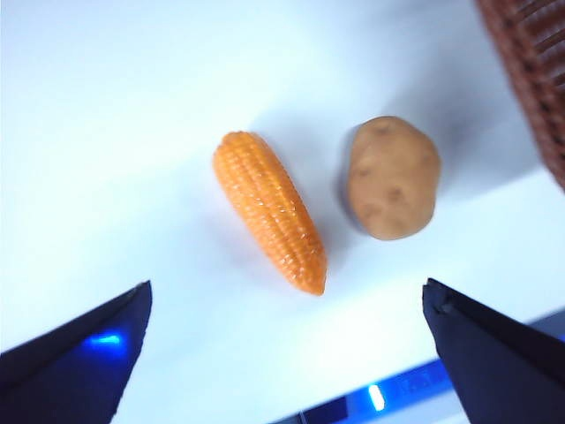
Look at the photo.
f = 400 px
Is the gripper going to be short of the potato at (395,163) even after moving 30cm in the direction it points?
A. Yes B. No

B. No

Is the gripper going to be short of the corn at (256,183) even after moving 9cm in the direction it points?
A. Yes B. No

A. Yes

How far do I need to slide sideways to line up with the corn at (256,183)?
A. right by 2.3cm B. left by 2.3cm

B. left by 2.3cm

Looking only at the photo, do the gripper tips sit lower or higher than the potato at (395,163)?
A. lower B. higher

A. lower

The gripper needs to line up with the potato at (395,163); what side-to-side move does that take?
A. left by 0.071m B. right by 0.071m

B. right by 0.071m

